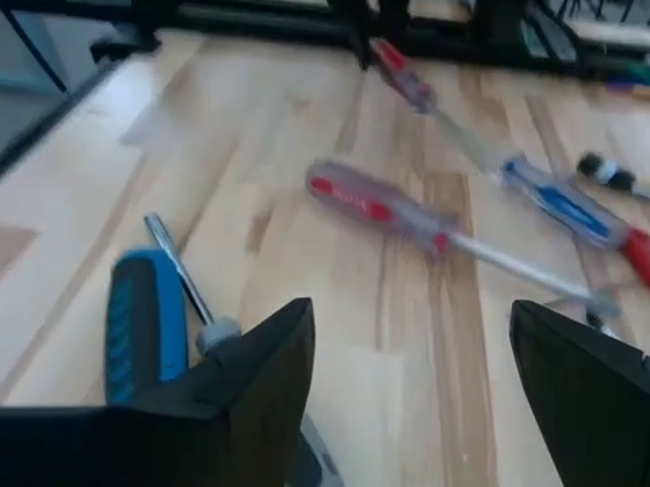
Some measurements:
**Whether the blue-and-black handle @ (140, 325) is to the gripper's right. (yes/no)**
No.

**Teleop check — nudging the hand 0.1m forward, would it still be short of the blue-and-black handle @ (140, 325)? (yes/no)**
No.

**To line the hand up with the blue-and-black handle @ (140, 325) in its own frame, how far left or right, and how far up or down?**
0.112m to the left, 0.043m down.

